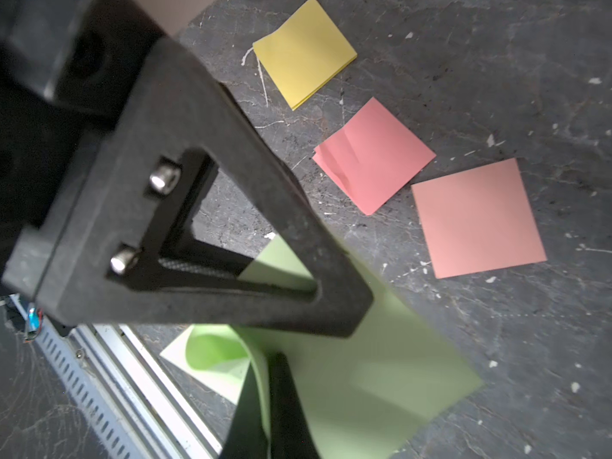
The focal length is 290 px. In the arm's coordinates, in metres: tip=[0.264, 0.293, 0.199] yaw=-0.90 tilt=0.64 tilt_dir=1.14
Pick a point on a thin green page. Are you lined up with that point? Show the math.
Thin green page: at (379, 380)
Spot straight below the gripper: (338, 280)
Error right in the image ≈ 0.032 m
Error up in the image ≈ -0.001 m
Image right, in the arm's axes = (cos(yaw), sin(yaw)) = (cos(-0.90), sin(-0.90)) = (0.622, -0.783)
Image up, in the arm's axes = (-sin(yaw), cos(yaw)) = (0.783, 0.622)
Move = error right × image right + error up × image up = 0.032 × (0.622, -0.783) + (-0.001) × (0.783, 0.622) = (0.019, -0.026) m
Goal = tip + move = (0.264, 0.293) + (0.019, -0.026) = (0.283, 0.267) m
Distance to move = √(0.019² + (-0.026)²) = 0.032 m
Lined up (within 0.02 m)? 0.032 ≥ 0.02, so no
